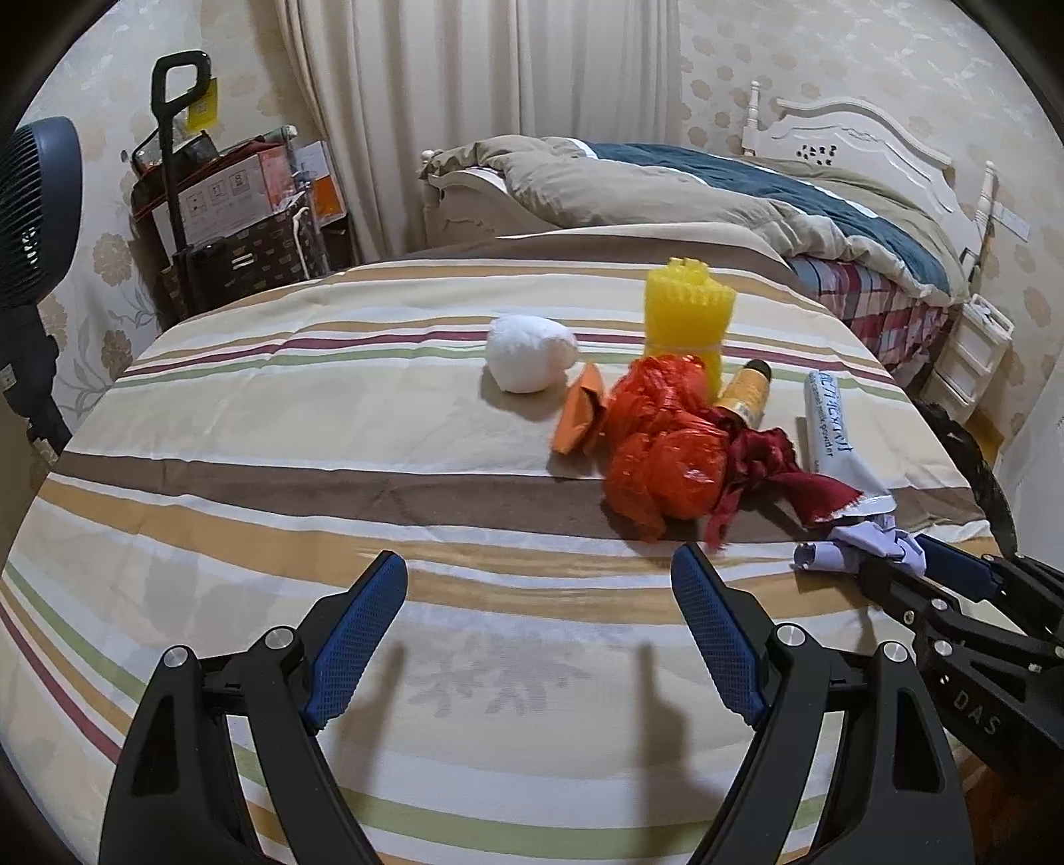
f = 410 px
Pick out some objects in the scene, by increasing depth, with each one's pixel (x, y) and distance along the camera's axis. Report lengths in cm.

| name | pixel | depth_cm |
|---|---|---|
| bed | [540, 691] | 11.7 |
| dark red cloth | [676, 454] | 13.9 |
| red plastic bag | [669, 460] | 14.0 |
| white tube | [832, 454] | 15.4 |
| orange paper piece | [581, 421] | 17.3 |
| orange bottle | [745, 397] | 18.4 |
| yellow sponge | [687, 311] | 18.5 |
| white ball | [525, 354] | 19.8 |

